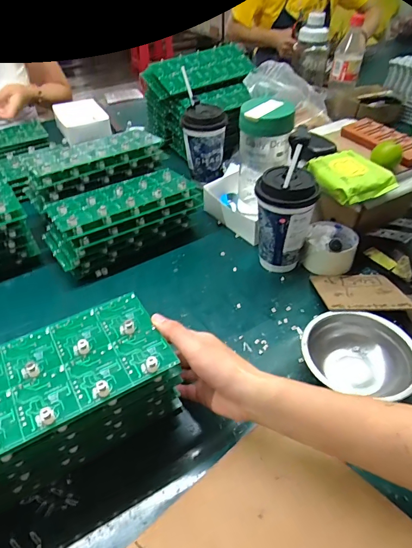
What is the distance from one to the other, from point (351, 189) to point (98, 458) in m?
0.48

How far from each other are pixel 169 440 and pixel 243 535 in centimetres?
13.0

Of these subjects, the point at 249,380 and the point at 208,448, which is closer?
the point at 249,380

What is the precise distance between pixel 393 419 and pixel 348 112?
1.03 metres

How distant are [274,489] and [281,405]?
0.09 metres

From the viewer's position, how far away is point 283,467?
1.196 feet

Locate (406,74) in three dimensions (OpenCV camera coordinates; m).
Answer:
(0.626, -0.624, 1.192)

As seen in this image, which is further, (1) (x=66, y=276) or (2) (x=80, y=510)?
(1) (x=66, y=276)

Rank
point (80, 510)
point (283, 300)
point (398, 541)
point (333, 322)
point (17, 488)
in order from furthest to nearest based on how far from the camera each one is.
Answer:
point (283, 300), point (333, 322), point (80, 510), point (17, 488), point (398, 541)

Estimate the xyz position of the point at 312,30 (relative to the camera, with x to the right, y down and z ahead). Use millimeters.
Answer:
(283, -648, 1015)

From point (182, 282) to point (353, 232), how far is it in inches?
11.34

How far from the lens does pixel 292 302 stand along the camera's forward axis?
22.16 inches

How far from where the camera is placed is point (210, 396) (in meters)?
0.38

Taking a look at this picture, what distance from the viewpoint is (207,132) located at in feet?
2.47

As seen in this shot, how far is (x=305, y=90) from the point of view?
85.1 centimetres

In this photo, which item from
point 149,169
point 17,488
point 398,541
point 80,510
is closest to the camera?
point 398,541

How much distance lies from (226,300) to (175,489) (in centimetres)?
27.0

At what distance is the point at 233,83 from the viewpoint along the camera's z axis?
37.30 inches

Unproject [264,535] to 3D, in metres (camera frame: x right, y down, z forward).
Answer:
(0.050, 0.222, 0.325)

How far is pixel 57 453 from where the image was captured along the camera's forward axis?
1.173ft

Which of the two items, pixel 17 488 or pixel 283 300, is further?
pixel 283 300

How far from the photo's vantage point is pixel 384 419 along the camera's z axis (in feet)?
0.97

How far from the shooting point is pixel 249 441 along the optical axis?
1.278ft
